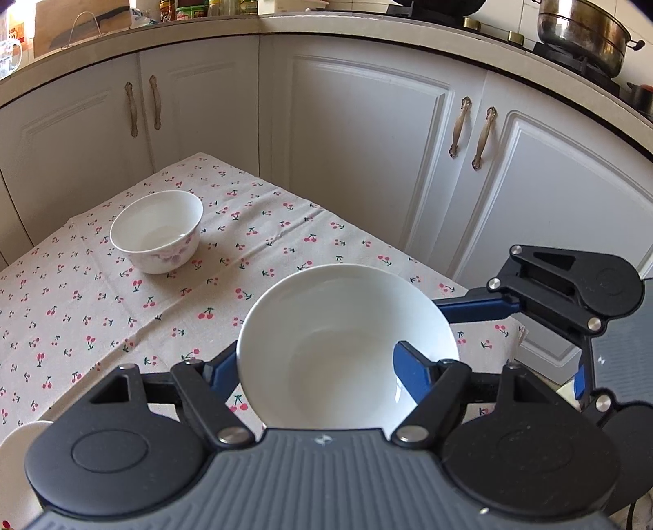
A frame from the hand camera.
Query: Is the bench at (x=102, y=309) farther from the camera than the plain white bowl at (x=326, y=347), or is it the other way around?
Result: The bench.
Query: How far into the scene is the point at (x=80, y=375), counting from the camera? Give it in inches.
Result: 8.1in.
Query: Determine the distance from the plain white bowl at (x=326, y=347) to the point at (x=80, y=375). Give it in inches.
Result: 9.4in.
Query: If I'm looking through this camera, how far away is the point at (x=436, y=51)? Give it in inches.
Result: 17.9in.
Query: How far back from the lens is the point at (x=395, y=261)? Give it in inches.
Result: 13.3in.
